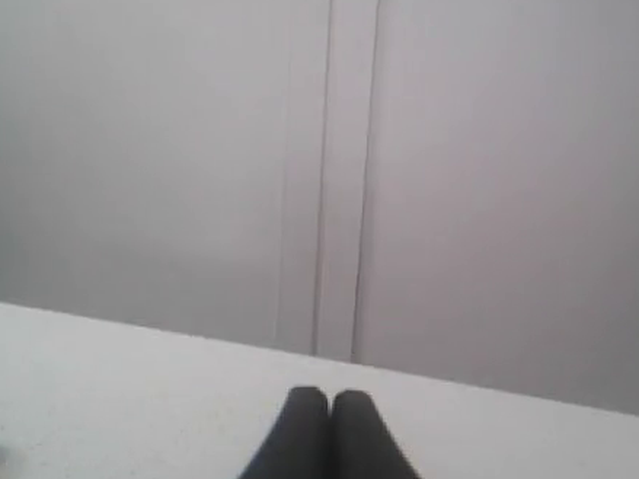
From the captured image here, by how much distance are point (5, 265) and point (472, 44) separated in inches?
34.23

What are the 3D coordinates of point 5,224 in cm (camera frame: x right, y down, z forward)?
(-53.6, -2.5, 124.2)

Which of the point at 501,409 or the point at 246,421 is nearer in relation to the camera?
the point at 246,421

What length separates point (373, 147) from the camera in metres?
1.028

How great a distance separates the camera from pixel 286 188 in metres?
1.082

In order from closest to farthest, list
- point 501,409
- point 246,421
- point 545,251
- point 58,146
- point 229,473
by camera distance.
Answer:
point 229,473 → point 246,421 → point 501,409 → point 545,251 → point 58,146

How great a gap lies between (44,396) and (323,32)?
2.067 feet

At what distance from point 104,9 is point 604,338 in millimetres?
870

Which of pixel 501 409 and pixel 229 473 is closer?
pixel 229 473

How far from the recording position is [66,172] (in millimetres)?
1177

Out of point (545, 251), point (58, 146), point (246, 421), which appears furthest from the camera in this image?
point (58, 146)

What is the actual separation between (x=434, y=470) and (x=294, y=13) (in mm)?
697

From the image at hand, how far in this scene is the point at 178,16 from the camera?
1.046 m

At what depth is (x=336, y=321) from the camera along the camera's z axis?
1132 mm

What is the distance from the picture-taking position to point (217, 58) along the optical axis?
104.8 centimetres

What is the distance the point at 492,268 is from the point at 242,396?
0.557m

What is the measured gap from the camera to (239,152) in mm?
1084

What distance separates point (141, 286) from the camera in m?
1.207

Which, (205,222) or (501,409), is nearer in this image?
(501,409)

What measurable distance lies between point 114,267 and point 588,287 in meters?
0.750

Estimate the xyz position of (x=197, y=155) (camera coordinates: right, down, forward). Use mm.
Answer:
(-187, -129, 1105)

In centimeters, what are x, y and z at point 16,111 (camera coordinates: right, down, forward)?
(-48.3, -20.4, 116.6)

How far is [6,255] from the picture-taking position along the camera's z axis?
1261 mm
